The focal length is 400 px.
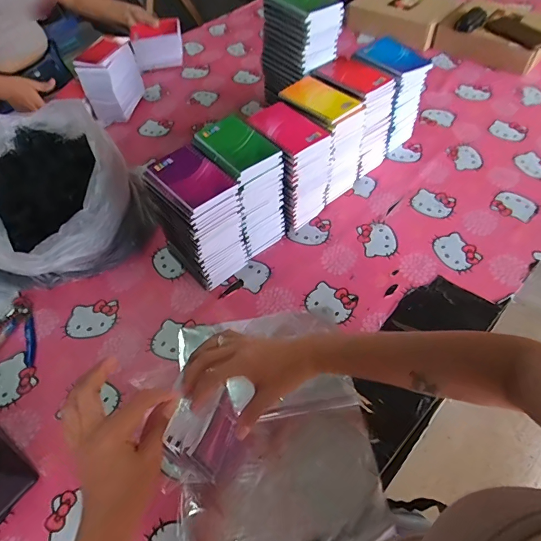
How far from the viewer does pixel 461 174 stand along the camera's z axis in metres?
0.879

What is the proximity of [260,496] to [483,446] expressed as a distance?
1.164m

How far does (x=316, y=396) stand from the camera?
59.7cm

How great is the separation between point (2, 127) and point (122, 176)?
0.272 m

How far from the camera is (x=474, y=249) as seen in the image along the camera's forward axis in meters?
0.746

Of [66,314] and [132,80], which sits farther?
[132,80]

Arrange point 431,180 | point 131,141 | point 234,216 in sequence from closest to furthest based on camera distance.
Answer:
point 234,216 → point 431,180 → point 131,141

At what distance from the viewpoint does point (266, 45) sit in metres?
0.831

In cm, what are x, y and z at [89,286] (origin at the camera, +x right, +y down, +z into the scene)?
(-32.7, 2.9, 72.7)

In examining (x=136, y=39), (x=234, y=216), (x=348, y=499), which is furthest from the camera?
(x=136, y=39)

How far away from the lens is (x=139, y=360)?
64.3 centimetres

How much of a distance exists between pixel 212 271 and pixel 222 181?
0.563ft

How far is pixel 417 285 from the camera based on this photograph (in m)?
0.707

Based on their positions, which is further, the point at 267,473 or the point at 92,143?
the point at 92,143

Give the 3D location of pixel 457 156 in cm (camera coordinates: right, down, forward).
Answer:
(42.2, -25.8, 91.0)

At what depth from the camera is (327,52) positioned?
2.597 ft

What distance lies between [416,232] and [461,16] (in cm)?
78.8

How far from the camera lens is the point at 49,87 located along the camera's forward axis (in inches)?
39.71

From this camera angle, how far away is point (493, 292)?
693 mm

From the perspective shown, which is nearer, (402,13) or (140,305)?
(140,305)

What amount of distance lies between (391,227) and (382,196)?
0.278 ft

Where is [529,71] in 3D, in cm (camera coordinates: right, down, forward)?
(77.1, -59.1, 119.9)

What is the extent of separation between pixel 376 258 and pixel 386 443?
1.069ft
